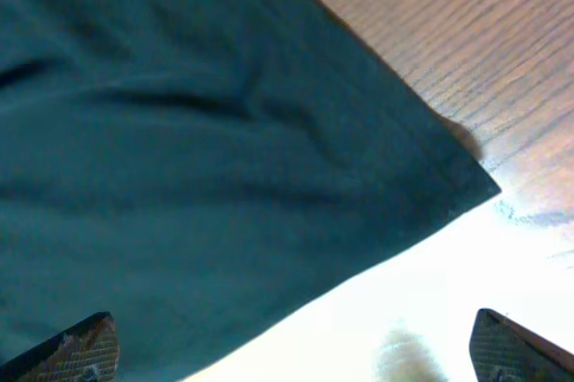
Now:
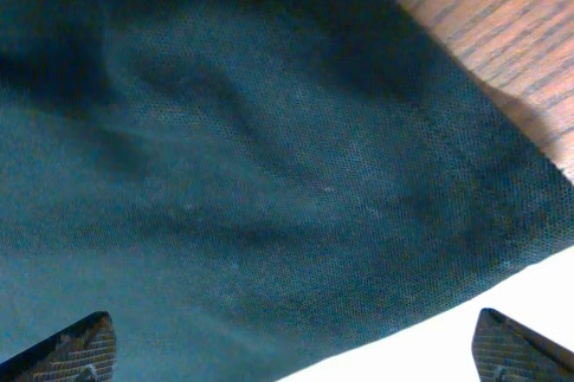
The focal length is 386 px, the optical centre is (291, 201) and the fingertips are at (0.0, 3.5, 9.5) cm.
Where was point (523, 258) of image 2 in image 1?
[458, 208]
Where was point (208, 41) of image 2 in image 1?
[299, 93]
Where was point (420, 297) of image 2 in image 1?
[406, 233]
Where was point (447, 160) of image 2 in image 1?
[420, 156]
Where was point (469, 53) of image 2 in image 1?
[431, 100]
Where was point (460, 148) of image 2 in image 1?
[427, 150]
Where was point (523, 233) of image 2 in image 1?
[459, 194]
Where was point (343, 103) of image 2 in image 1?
[366, 124]
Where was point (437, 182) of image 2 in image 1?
[415, 168]
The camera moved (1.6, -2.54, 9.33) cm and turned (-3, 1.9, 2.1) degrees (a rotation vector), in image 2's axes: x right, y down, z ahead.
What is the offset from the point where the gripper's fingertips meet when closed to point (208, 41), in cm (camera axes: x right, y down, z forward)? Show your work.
Match in image 1: (299, 93)
Lens distortion: small
Without the rotation = (299, 93) rotated by (3, -1.9, -2.1) degrees = (282, 71)
Disparity in x = 282 - 208 = 74 px
Pixels from centre = 282 - 291 = -9 px
Depth = (focal length × move right - pixels from centre × move ahead) / disparity = (386 × 1.6 - (-9) × 9.33) / 74 = (617.6 - (-83.97)) / 74 = 701.57 / 74 = 9.5 cm
Right of the camera = (x - centre x) × depth / focal length = (208 - 291) × 9.5 / 386 = -2.0 cm
Down from the camera = (y - centre y) × depth / focal length = (41 - 201) × 9.5 / 386 = -3.9 cm
Offset = (right, down, depth) - fingertips = (-2.0, -3.9, 9.5) - (0.0, 3.5, 9.5) = (-2.0, -7.4, 0.0) cm
Between the fingers? no
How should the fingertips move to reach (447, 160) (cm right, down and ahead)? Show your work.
Match in image 1: (420, 156)
Lens distortion: small
Without the rotation = (420, 156) rotated by (3, -1.9, -2.1) degrees = (405, 131)
Disparity in x = 405 - 447 = -42 px
Pixels from centre = 405 - 291 = 114 px
Depth = (focal length × move right - pixels from centre × move ahead) / disparity = (386 × 1.6 - 114 × 9.33) / (-42) = (617.6 - 1063.62) / (-42) = -446.02 / (-42) = 10.6 cm
Right of the camera = (x - centre x) × depth / focal length = (447 - 291) × 10.6 / 386 = 4.3 cm
Down from the camera = (y - centre y) × depth / focal length = (160 - 201) × 10.6 / 386 = -1.1 cm
Offset = (right, down, depth) - fingertips = (4.3, -1.1, 10.6) - (0.0, 3.5, 9.5) = (4.3, -4.6, 1.1) cm
Between the fingers? no
